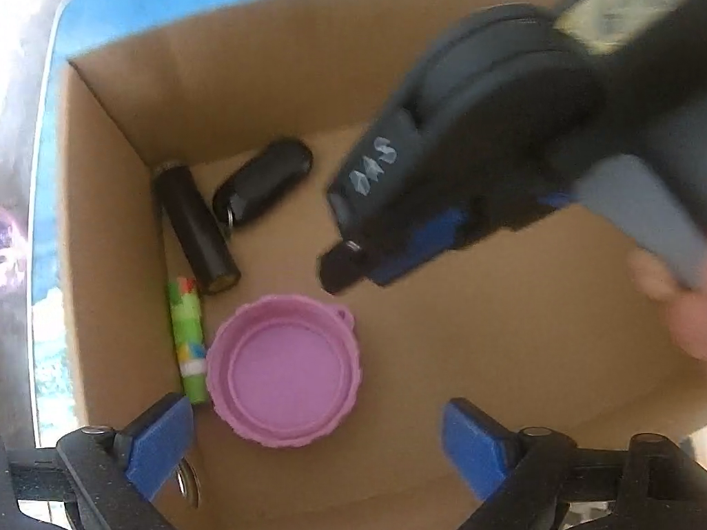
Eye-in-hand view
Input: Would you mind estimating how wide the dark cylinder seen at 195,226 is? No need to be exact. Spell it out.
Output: twenty-one millimetres
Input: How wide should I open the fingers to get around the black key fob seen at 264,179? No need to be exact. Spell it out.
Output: twenty-six millimetres
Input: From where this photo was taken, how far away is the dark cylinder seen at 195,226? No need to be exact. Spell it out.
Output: two hundred forty millimetres
